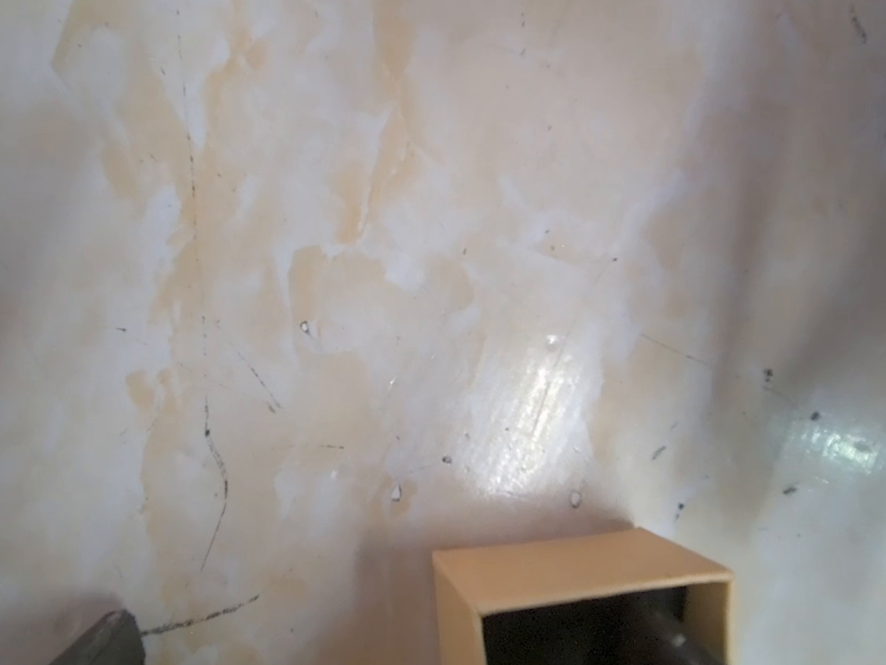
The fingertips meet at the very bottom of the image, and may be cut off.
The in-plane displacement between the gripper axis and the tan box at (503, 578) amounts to 2.4 centimetres right and 0.7 centimetres up.
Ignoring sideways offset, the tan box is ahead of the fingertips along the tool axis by 0.7 centimetres.
